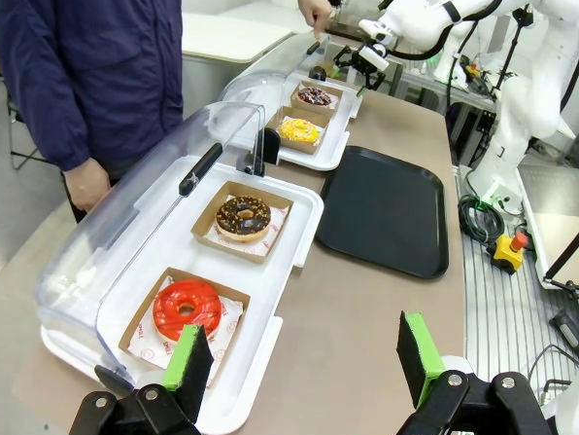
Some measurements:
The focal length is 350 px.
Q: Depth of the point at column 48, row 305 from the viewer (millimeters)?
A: 289 millimeters, roughly.
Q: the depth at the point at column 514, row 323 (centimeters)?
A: Its depth is about 68.6 centimeters.
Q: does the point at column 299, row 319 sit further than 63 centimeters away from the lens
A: No
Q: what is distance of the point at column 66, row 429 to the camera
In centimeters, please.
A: I'd say 32.0 centimeters.
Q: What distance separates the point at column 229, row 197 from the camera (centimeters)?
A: Looks like 63.7 centimeters.
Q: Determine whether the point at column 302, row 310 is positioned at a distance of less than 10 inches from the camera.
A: No
